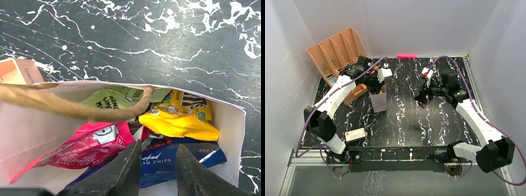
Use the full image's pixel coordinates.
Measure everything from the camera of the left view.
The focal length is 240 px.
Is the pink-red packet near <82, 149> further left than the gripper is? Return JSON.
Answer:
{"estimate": true}
